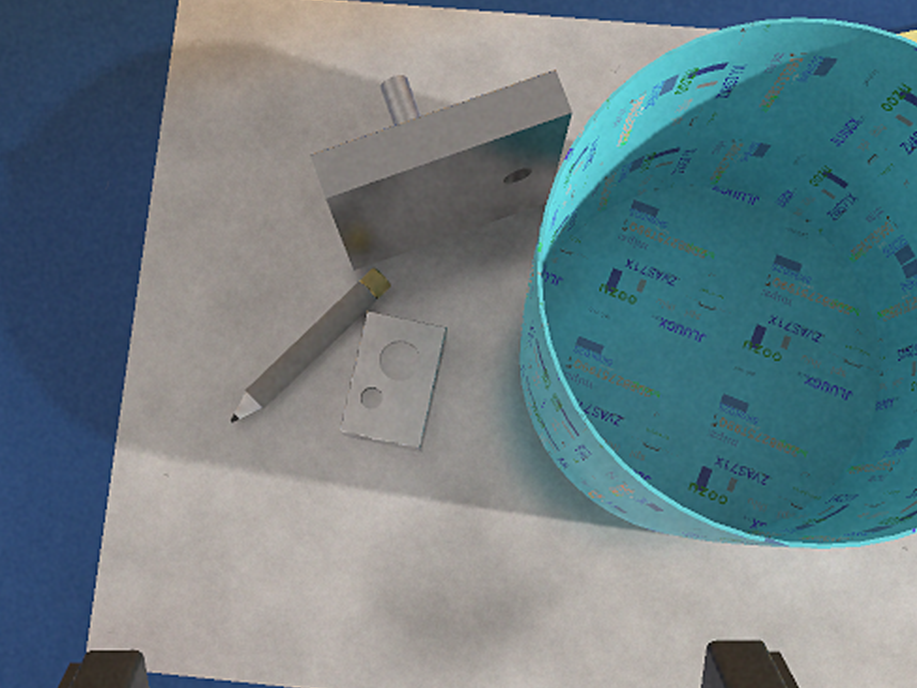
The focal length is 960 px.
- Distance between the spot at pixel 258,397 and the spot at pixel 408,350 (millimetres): 84
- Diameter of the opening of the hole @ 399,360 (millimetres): 22
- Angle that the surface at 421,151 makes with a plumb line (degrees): 89
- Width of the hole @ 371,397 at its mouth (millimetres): 12
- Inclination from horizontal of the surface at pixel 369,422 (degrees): 0
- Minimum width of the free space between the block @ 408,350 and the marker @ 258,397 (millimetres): 4
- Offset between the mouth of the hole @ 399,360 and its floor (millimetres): 4
